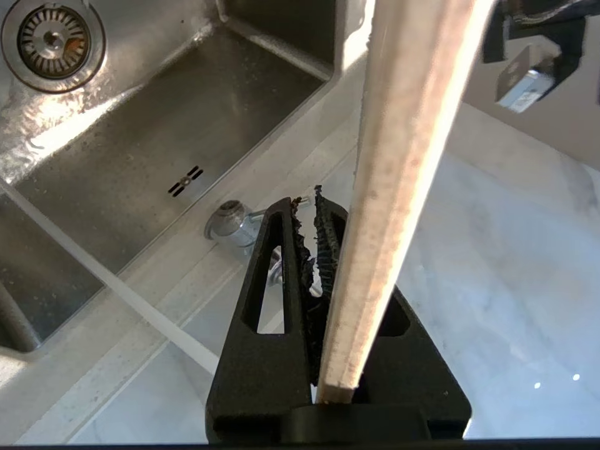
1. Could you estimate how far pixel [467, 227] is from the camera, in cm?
57.9 centimetres.
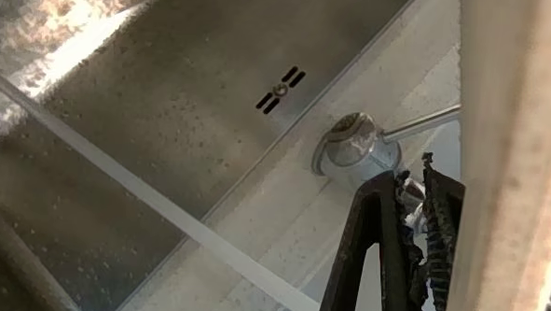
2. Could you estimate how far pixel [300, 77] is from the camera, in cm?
53.0 centimetres.
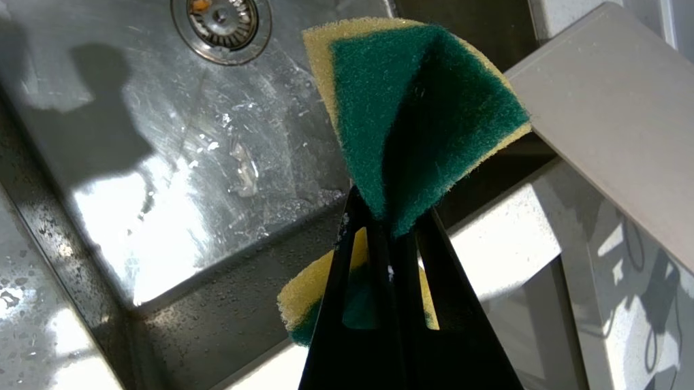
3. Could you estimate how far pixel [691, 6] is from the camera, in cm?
50.1 centimetres.
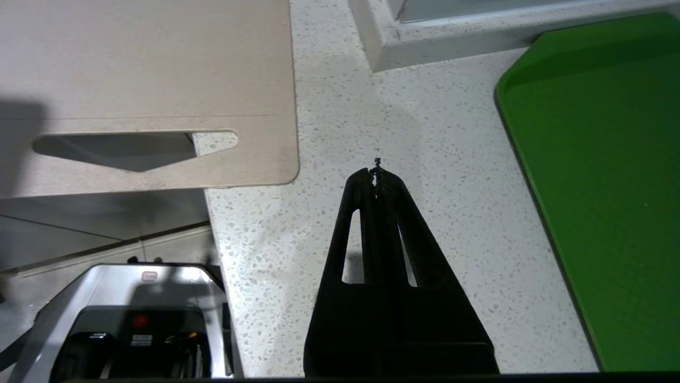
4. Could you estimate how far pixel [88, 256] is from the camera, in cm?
101.8 centimetres.
